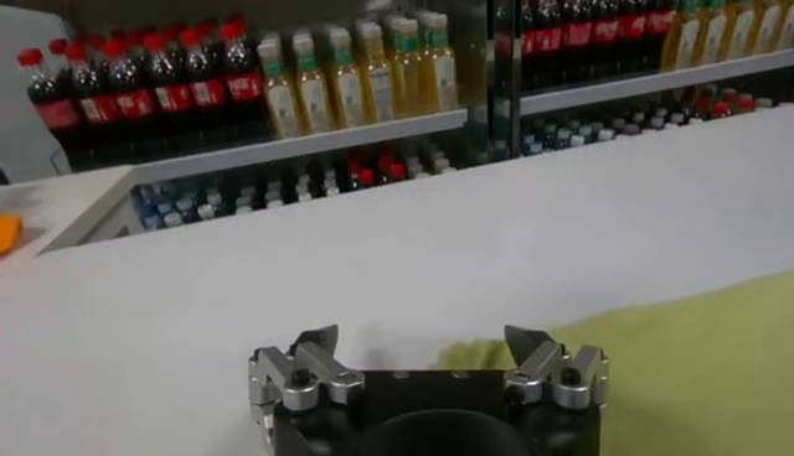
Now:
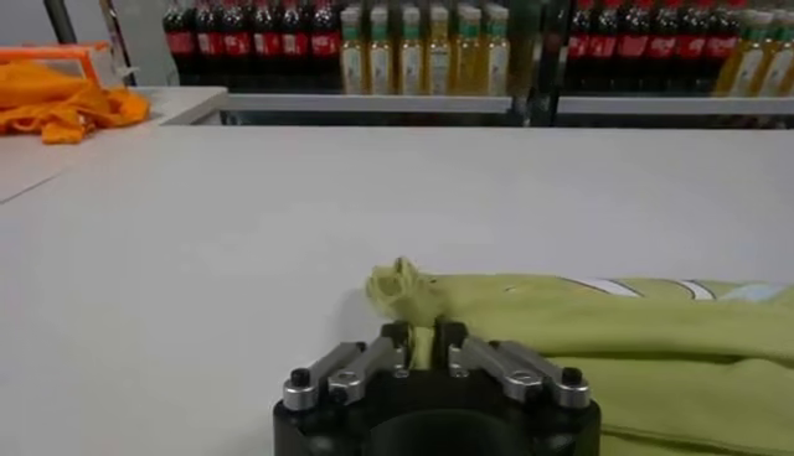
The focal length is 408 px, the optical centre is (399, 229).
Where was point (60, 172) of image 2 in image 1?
out of view
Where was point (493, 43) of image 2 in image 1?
[436, 54]
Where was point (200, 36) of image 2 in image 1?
[83, 102]
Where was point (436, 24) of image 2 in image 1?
[369, 43]
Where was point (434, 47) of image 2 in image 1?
[373, 69]
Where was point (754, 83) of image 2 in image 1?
[696, 53]
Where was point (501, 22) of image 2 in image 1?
[441, 30]
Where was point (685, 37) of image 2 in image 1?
[627, 18]
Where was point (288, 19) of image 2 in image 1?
[194, 64]
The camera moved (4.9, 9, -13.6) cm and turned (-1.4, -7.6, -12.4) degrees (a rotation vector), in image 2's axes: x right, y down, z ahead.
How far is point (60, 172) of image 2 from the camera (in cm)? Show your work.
In image 1: out of view, so can't triangulate
Depth by eye ≈ 43.3 cm
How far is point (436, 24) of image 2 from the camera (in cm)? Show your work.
In image 1: (369, 43)
Lens distortion: small
Corrected for the turn = (369, 43) rotated by (1.4, 7.6, 12.4) degrees = (465, 34)
Disparity in x = 465 − 436 = 29 px
Pixels from centre = 465 − 399 = 66 px
Depth = (focal length × move right − pixels from centre × move ahead) ÷ disparity = (408 × 4.9 − 66 × (-13.6)) ÷ 29 = (1999.2 − (-897.6)) ÷ 29 = 2896.8 ÷ 29 = 99.9 cm
